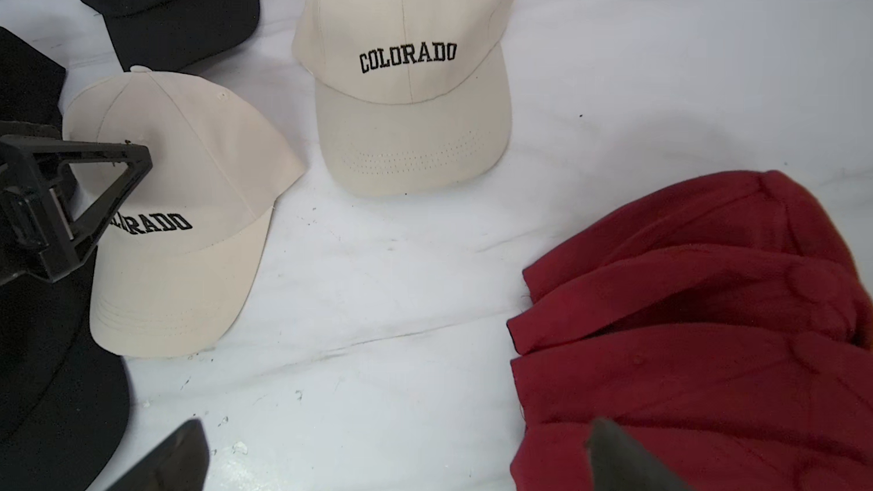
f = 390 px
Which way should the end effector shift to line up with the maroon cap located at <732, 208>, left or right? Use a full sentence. With the gripper as reference, the maroon cap located at <732, 208> sits to the right.
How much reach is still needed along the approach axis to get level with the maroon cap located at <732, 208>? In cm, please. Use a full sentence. The forward offset of the maroon cap located at <732, 208> from the gripper's fingertips along the gripper's pointing direction is 13.5cm.
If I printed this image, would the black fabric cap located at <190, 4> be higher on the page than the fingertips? Yes.
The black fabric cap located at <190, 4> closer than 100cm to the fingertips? Yes.
